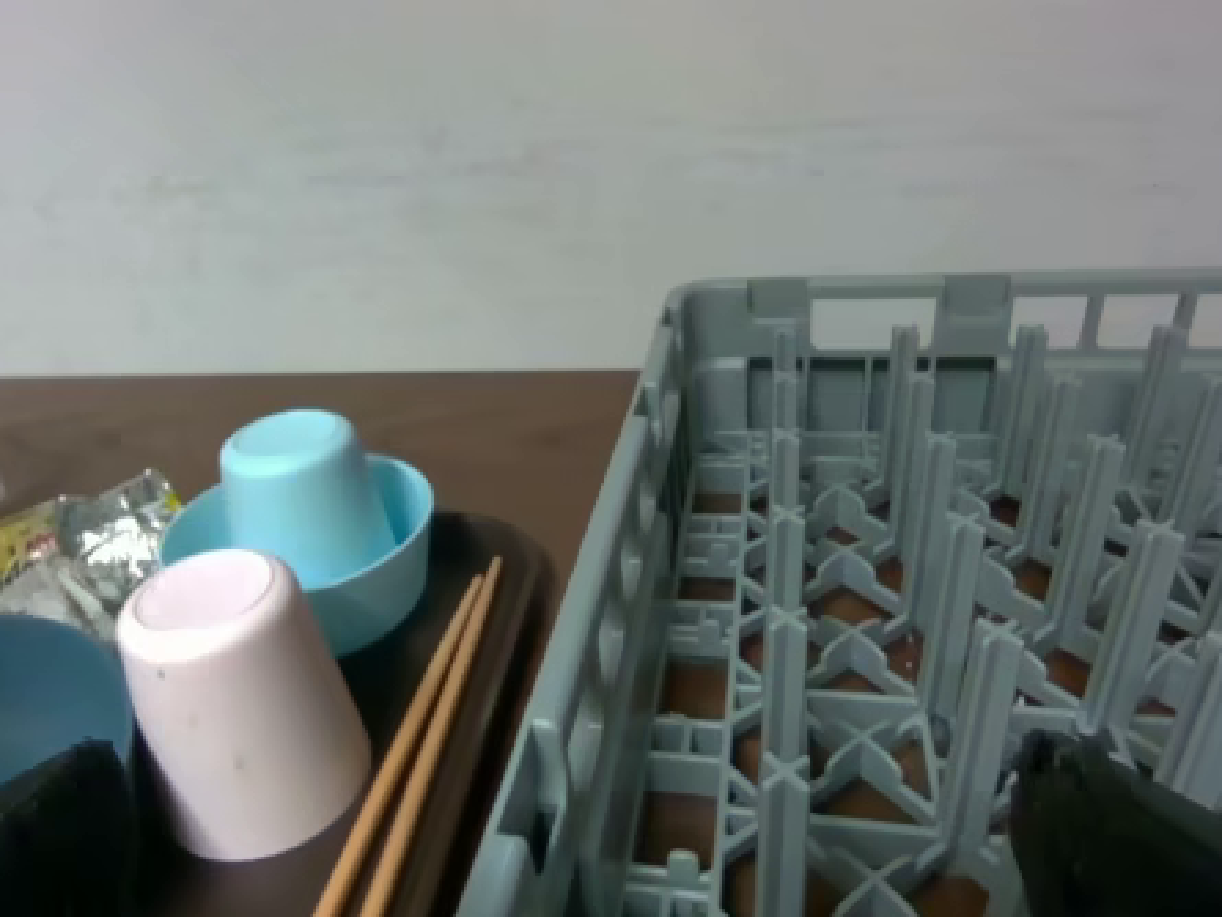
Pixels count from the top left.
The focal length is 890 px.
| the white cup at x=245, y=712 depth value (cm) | 26.7 |
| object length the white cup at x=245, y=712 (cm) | 9.9 |
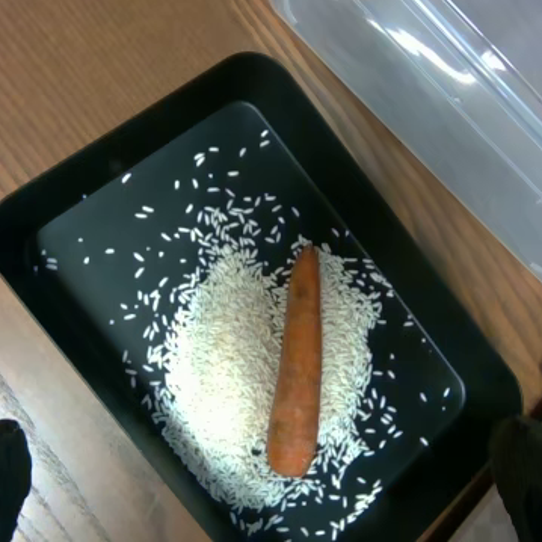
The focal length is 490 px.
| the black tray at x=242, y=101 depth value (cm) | 30.5 |
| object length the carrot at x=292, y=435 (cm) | 12.7 |
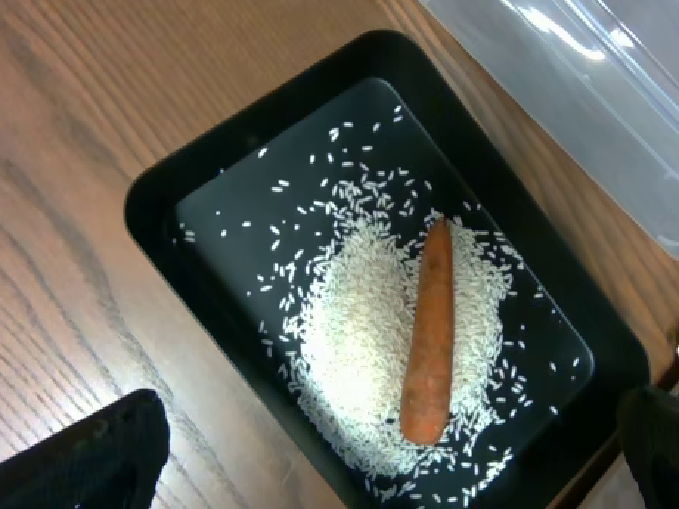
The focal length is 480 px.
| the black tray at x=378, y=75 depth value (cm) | 30.4 |
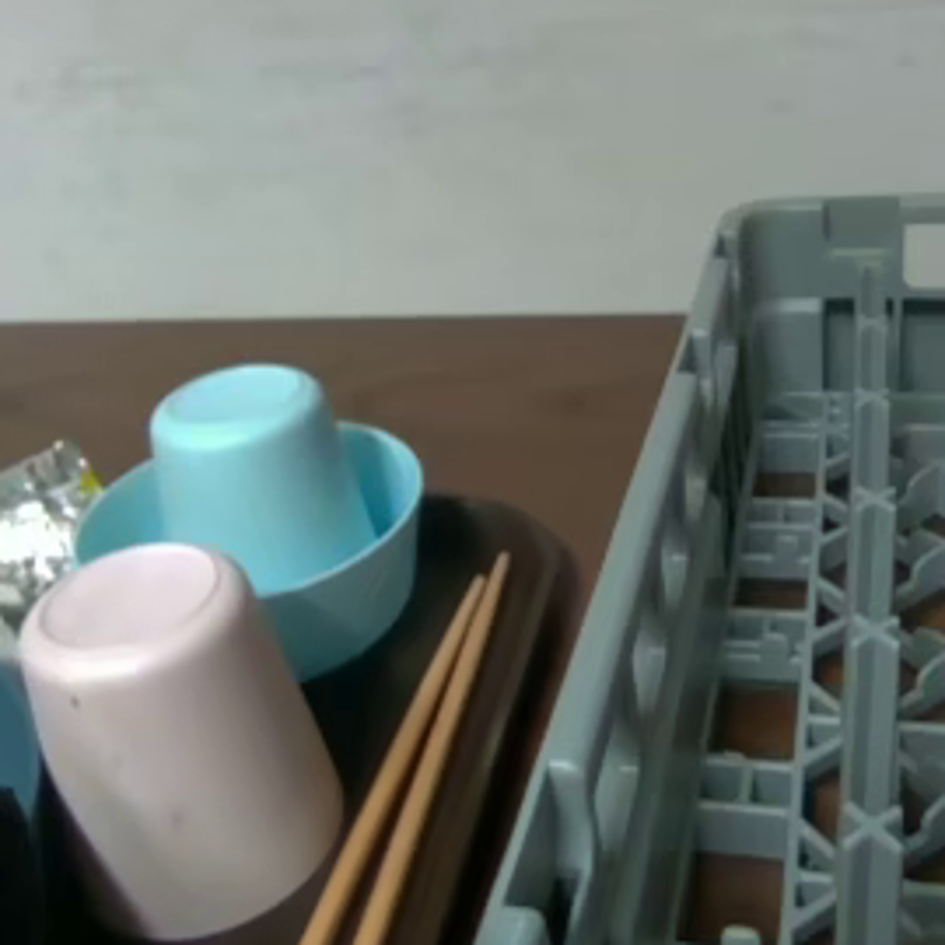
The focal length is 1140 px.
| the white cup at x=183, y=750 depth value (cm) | 26.7 |
